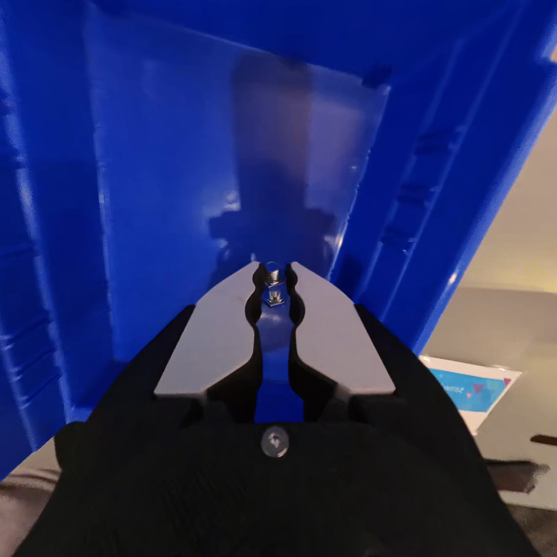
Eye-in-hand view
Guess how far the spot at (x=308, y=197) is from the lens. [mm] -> 174
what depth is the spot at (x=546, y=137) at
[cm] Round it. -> 17
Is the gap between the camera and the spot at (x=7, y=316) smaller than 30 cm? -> Yes.
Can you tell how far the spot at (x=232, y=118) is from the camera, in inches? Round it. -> 6
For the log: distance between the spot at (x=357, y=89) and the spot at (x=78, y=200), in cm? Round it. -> 19
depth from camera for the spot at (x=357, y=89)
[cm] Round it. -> 15
